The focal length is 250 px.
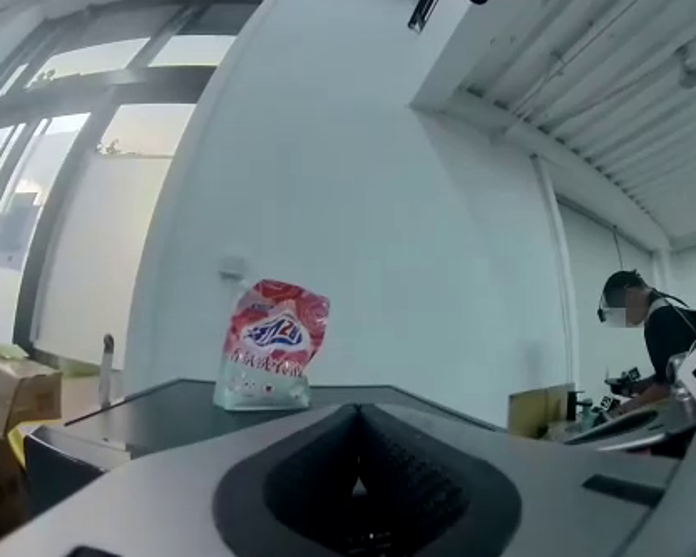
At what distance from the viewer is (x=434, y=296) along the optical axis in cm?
114.2

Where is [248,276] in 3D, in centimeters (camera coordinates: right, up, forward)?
(-39.3, 0.7, 96.2)

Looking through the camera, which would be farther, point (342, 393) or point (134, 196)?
point (134, 196)

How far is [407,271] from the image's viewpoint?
113.5cm

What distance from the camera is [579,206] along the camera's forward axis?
2.001 m

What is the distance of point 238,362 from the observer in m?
0.420

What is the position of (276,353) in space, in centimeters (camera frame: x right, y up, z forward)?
(-13.0, -13.7, 44.0)

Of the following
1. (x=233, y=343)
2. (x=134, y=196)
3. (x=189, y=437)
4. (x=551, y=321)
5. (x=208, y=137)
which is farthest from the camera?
(x=551, y=321)

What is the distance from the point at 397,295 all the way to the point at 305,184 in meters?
0.650

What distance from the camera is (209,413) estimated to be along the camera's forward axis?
0.350 m

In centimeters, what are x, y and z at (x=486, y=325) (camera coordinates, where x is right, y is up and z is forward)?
(70.9, -24.0, 118.7)

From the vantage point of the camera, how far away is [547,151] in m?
1.645

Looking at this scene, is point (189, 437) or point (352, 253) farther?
point (352, 253)

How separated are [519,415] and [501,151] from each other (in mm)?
1756

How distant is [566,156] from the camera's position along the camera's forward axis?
1.718m

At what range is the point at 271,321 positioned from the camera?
51.2 cm

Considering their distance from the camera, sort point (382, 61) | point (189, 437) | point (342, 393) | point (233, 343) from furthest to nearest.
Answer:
point (382, 61)
point (342, 393)
point (233, 343)
point (189, 437)

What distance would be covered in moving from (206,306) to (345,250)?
61.0 centimetres

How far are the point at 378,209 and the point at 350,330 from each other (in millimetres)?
578

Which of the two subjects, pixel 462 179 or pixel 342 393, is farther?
pixel 462 179

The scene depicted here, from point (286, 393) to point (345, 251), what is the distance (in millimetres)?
744

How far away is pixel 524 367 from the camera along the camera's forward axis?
1.205 metres

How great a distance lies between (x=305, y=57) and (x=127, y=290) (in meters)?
1.746
